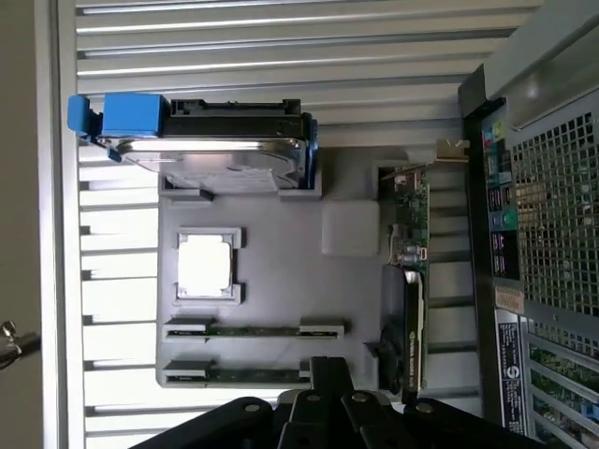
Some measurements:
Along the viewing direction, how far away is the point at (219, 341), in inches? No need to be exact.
Roughly 12 inches.

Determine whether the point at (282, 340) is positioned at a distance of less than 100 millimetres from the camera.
no

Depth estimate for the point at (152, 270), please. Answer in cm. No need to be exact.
Maybe 33 centimetres.

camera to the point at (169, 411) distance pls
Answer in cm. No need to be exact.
The camera is 32 centimetres from the point at (169, 411).

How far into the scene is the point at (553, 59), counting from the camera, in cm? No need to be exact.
It's about 23 centimetres away.

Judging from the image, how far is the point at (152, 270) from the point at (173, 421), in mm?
Just about 134 millimetres.

